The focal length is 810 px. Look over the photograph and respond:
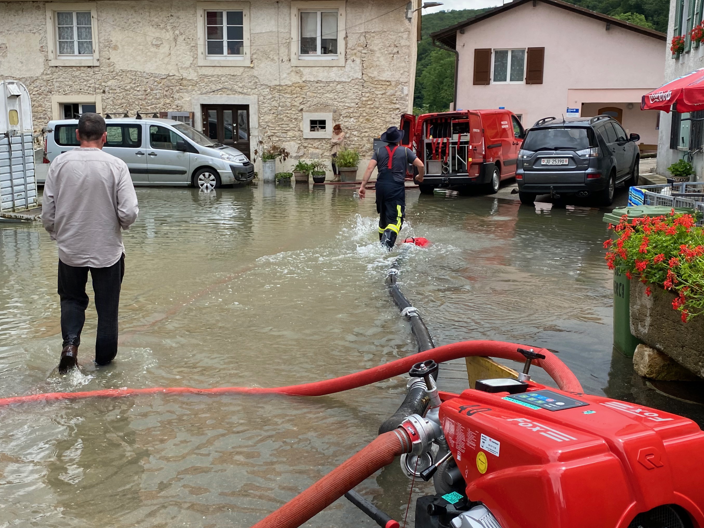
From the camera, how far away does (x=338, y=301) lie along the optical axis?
8.25 m

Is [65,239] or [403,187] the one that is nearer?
[65,239]

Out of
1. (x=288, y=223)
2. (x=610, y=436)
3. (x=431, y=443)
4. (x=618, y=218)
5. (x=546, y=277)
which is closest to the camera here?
(x=610, y=436)

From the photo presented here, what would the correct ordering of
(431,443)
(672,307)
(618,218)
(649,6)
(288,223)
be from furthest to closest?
(649,6), (288,223), (618,218), (672,307), (431,443)

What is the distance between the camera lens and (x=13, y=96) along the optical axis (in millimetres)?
14677

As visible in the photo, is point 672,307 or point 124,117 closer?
point 672,307

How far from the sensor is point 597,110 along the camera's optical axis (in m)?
37.1

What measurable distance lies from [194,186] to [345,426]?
16.9 meters

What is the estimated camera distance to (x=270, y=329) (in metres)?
7.18

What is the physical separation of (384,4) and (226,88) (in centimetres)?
535

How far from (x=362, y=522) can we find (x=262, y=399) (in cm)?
175

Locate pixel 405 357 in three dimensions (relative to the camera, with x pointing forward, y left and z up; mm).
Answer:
(5766, -379, -663)

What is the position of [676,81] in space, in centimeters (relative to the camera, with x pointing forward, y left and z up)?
(854, -336, 189)

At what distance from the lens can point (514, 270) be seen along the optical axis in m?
10.1

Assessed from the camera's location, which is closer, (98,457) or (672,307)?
(98,457)

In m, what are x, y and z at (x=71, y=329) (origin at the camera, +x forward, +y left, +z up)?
(5.66, 1.98, -0.46)

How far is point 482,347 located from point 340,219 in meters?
11.4

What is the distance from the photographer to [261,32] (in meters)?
24.5

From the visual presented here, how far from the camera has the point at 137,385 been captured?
18.1 ft

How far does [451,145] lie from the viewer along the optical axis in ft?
64.9

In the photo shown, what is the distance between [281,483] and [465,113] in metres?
16.3

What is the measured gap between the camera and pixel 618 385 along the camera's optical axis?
5734 millimetres

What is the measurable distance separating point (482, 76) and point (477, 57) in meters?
0.77
